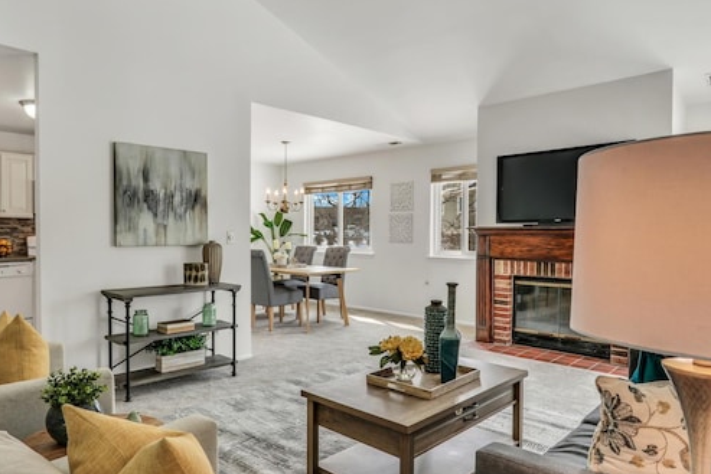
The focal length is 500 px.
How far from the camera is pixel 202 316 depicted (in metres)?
4.11

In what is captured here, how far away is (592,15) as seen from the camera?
380 cm

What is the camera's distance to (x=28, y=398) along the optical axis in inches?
74.7

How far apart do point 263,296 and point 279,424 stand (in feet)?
9.27

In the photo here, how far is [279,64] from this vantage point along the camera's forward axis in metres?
4.71

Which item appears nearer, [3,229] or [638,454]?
[638,454]

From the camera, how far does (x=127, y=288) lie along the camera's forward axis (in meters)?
3.78

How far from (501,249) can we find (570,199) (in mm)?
828

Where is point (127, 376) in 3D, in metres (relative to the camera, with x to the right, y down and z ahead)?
(-1.62, 1.00, 3.46)

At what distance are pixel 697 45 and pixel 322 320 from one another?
4687mm

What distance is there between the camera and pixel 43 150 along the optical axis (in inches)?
130

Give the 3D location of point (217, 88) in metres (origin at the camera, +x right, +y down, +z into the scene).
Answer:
(-1.21, -1.30, 4.30)

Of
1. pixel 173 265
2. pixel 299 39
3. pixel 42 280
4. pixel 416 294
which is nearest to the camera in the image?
pixel 42 280

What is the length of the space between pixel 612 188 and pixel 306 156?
7.20 meters

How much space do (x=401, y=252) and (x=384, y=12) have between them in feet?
11.9

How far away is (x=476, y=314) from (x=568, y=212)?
1.43 meters

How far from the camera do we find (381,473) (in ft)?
7.79

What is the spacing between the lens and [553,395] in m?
3.69

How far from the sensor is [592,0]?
12.0 feet

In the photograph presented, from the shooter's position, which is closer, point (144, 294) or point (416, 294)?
point (144, 294)

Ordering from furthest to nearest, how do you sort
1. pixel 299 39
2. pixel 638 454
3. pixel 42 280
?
pixel 299 39 → pixel 42 280 → pixel 638 454

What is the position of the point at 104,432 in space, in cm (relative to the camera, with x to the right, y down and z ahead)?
(-52, 40, 100)

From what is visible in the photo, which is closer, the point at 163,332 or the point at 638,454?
the point at 638,454
